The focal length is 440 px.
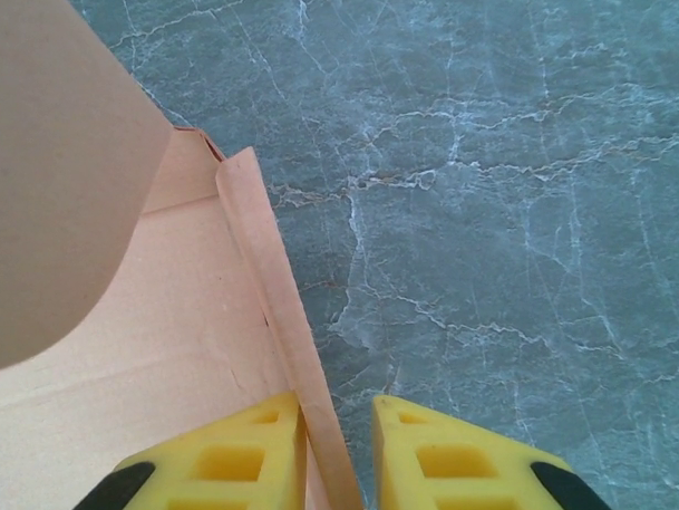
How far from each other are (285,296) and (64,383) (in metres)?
0.069

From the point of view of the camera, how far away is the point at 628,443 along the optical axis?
13.3 cm

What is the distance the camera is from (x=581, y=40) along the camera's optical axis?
14.1 cm

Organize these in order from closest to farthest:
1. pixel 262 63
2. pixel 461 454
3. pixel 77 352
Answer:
pixel 461 454
pixel 77 352
pixel 262 63

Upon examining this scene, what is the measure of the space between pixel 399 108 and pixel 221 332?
83 millimetres

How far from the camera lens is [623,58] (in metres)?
0.143

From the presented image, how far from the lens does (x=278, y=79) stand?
0.424ft

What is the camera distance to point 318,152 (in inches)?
5.08

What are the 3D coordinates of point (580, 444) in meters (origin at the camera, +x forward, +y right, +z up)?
(0.131, 0.073, -0.057)

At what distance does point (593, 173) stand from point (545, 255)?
0.032 metres

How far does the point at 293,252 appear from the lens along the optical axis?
126 millimetres

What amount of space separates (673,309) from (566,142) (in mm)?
64

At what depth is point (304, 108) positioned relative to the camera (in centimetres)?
13.0

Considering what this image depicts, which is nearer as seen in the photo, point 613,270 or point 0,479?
point 0,479

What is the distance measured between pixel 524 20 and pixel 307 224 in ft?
0.321

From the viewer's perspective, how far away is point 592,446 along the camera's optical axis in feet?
0.431

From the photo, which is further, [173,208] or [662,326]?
[662,326]

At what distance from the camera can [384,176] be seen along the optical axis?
0.131 meters

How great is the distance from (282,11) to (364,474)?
13.9cm

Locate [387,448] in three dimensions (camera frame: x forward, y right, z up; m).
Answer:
(0.069, 0.008, -0.031)

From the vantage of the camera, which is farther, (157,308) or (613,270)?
(613,270)

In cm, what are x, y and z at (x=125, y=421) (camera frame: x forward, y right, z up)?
(10.9, -5.4, -4.2)

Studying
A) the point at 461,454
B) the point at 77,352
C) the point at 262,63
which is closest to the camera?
the point at 461,454
